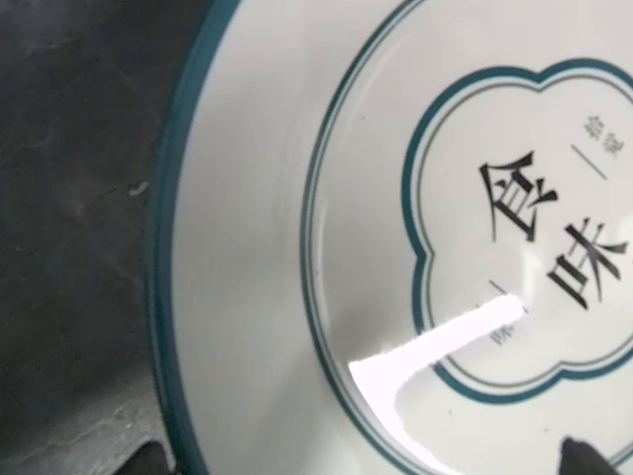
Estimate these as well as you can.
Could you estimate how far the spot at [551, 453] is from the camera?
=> About 0.150 metres.
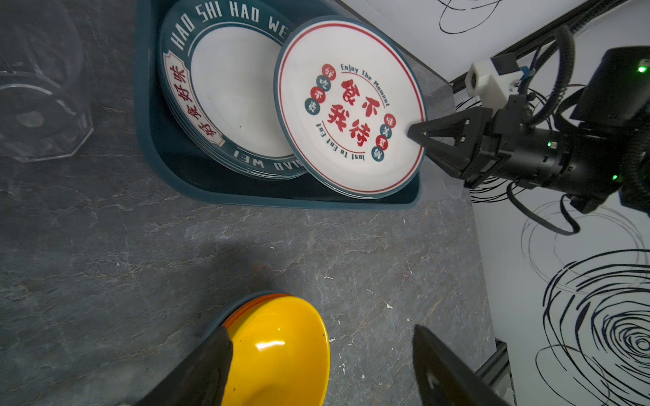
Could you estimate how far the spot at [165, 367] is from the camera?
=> About 0.196 metres.
